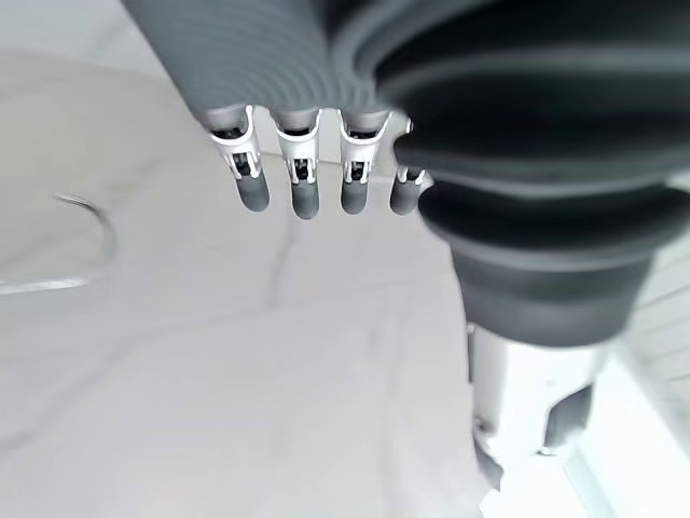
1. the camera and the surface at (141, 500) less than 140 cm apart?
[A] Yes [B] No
[A] Yes
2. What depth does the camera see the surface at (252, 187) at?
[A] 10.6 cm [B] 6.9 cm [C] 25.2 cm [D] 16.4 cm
[D] 16.4 cm
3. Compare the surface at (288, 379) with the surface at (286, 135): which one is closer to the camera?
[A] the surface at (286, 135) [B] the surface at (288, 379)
[A] the surface at (286, 135)
